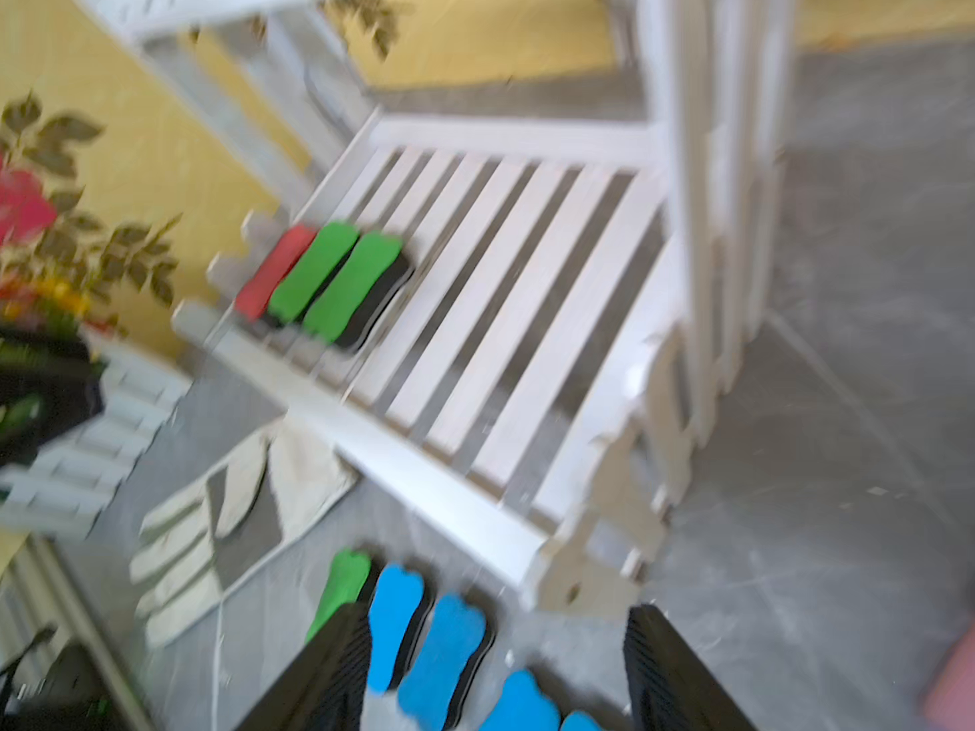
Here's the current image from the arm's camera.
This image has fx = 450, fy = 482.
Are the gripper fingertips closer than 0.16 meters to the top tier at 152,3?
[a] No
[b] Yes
a
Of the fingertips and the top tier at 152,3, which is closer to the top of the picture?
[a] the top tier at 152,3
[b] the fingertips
a
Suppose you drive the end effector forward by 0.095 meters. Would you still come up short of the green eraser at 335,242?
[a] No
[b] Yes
b
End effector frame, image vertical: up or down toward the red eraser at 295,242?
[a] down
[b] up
b
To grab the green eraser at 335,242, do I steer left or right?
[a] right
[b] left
b
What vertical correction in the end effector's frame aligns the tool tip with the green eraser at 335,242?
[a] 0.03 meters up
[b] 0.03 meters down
a
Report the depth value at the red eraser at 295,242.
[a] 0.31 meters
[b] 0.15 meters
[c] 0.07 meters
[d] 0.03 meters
a
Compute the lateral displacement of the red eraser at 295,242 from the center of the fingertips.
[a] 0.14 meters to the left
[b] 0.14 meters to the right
a
